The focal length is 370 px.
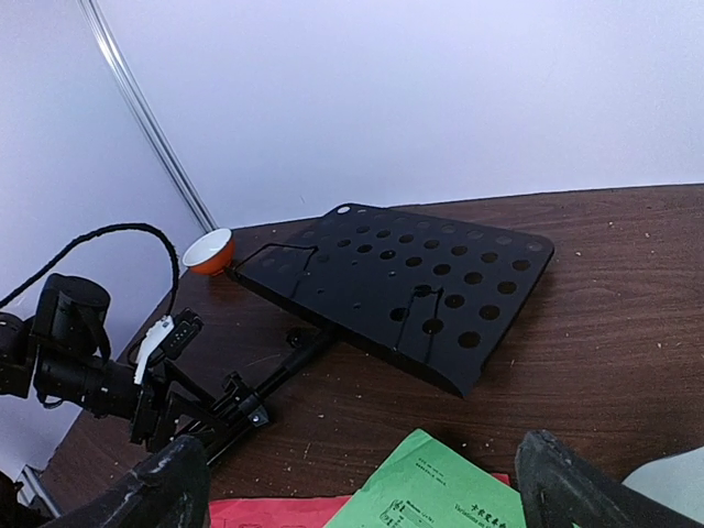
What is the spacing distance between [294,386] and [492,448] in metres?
0.24

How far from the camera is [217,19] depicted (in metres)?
0.55

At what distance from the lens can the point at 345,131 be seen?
629 mm

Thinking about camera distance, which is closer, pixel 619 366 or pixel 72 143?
pixel 619 366

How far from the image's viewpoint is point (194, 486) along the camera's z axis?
0.08 m

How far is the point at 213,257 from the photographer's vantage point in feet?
2.21

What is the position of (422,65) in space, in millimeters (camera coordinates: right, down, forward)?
(100, -298, 509)

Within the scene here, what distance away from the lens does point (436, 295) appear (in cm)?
42.9

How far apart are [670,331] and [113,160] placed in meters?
1.00

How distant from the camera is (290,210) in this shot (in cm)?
79.5

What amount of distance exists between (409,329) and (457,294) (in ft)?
0.23

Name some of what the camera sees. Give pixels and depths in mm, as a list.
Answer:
- slim white post [145,110]: 734 mm

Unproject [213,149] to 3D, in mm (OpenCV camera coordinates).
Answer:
(-316, -248, 758)

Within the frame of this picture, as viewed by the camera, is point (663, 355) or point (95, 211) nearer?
point (663, 355)

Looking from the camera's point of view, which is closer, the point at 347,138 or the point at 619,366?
the point at 619,366

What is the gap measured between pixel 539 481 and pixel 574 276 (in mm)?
402

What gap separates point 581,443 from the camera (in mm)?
261

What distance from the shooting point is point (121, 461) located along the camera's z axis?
409 mm
